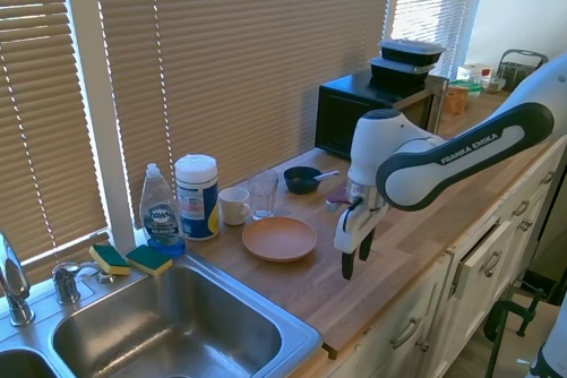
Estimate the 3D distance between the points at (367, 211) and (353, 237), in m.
0.06
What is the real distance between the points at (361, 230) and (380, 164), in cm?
13.8
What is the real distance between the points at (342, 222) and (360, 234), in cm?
6.2
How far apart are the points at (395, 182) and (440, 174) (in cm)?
6.7
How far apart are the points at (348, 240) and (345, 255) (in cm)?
7.7
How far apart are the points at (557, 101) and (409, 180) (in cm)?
21.7
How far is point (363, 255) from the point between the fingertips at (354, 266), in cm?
4.2
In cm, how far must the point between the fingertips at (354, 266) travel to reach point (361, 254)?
4.2
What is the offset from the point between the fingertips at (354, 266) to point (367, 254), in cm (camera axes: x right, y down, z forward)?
3.2, -2.6, 1.6
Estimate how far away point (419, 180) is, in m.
0.71
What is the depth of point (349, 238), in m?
0.85
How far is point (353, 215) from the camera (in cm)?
85.1
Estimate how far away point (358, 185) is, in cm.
86.0
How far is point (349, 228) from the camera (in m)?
0.85
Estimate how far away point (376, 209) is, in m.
0.89
